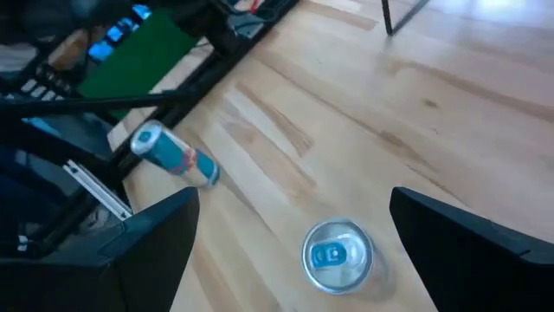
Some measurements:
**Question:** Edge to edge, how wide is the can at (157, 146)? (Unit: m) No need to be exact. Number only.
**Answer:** 0.05

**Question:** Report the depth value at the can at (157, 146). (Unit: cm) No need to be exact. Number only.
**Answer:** 37

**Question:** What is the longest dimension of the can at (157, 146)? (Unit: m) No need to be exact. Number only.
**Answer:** 0.14

